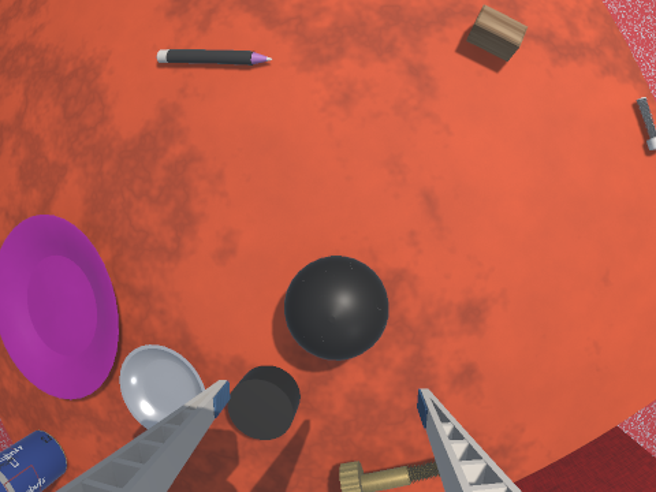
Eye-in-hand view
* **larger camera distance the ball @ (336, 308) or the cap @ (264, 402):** cap
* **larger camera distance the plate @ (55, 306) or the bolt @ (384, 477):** plate
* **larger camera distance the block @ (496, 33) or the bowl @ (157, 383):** bowl
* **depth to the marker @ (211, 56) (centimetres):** 28.7
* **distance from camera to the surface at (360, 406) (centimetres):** 29.7
